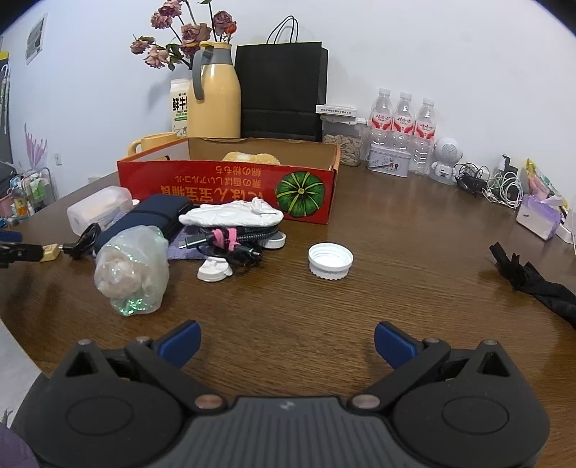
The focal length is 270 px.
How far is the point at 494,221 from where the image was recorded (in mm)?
423

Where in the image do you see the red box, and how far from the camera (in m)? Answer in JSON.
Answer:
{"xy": [230, 187], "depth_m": 0.322}

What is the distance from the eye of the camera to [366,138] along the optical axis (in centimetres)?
62.6

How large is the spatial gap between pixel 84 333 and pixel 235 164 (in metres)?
0.244

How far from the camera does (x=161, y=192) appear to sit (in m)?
0.344

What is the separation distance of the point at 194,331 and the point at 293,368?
0.234 feet

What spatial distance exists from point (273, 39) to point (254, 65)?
145 millimetres

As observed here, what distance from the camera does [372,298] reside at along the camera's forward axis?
219 millimetres

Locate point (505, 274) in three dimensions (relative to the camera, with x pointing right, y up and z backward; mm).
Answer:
(273, -18, -255)

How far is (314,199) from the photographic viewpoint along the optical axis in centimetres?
31.3

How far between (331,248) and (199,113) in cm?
51.0

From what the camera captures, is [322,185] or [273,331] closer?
[273,331]

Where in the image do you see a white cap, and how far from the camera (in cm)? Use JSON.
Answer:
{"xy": [330, 260], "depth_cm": 23.5}

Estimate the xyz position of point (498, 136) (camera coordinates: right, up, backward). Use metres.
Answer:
(0.626, 0.369, -0.550)

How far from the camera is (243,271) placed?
0.240 meters

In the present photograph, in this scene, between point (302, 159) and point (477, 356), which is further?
point (302, 159)

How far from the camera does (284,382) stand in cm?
15.0

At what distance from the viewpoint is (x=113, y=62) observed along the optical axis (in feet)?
2.406

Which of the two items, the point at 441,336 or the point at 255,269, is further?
the point at 255,269
